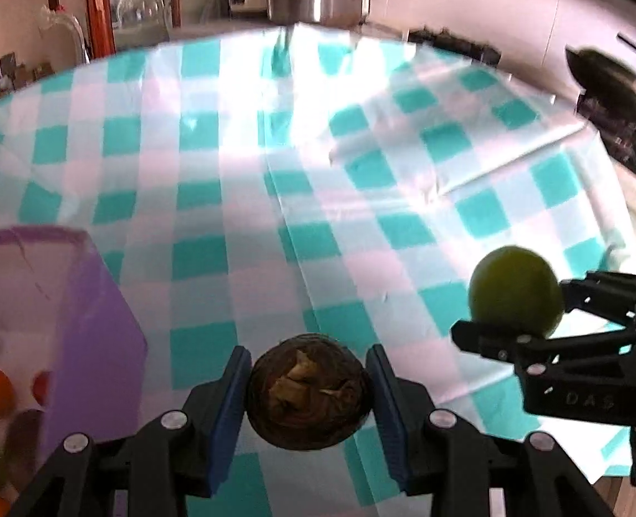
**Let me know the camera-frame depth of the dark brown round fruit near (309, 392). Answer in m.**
0.094

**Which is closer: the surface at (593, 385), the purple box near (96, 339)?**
surface at (593, 385)

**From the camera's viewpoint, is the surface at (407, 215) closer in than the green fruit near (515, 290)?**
No.

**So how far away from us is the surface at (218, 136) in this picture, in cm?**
44.8

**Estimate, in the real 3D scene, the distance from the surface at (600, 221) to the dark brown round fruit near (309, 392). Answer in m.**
0.430

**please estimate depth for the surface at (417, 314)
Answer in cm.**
29.8

